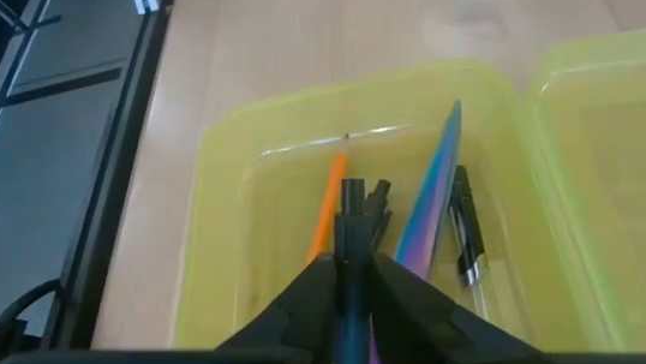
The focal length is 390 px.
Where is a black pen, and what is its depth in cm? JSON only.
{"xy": [465, 240], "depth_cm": 16.1}
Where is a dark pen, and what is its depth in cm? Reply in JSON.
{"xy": [353, 224], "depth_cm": 9.5}
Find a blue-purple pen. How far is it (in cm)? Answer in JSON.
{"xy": [434, 192], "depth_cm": 16.5}
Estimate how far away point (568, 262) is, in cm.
15.3
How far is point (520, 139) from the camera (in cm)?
18.2
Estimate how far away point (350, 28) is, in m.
0.250
